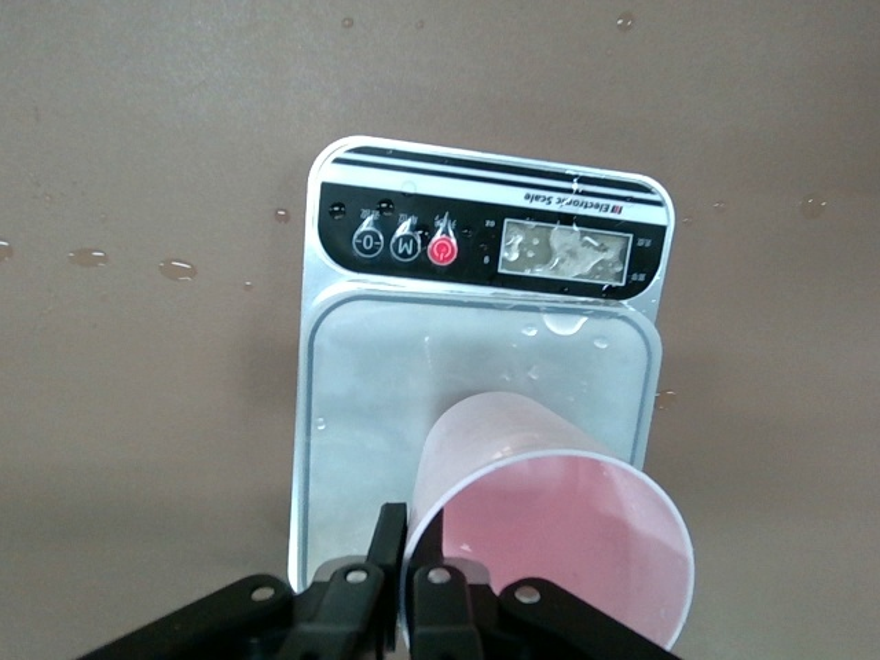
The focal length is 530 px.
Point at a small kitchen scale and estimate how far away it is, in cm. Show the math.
Pixel: (465, 274)
Opposite edges: (298, 361), (657, 379)
Size in pixels = √((657 − 298)² + (379 − 361)²) = 359 px
Physical size ≈ 14.2 cm
Depth = focal length × physical size ÷ size in pixels = 530 × 14.2 ÷ 359 = 21.0 cm
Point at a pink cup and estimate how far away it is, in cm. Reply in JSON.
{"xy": [536, 501], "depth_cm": 20.8}
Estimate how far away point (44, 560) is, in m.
0.240
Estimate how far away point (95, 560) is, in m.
0.243
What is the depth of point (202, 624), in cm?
9.9
